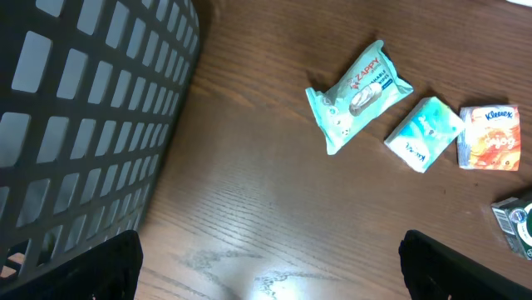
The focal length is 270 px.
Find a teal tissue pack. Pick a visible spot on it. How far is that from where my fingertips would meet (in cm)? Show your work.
Where the fingertips would meet: pixel (265, 246), depth ≈ 9.5 cm
Teal tissue pack: pixel (370, 88), depth ≈ 29.6 cm
Forward = object depth − fingertip depth = 29.6 − 9.5 = 20.1 cm
Right of the fingertips ≈ 11.3 cm
Down from the fingertips ≈ -10.1 cm
Total distance = √(forward² + right² + down²) = √(20.1² + 11.3² + (-10.1)²) = 25.2 cm
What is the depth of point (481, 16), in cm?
31.9
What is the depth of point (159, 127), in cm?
29.8
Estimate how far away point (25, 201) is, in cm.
14.0
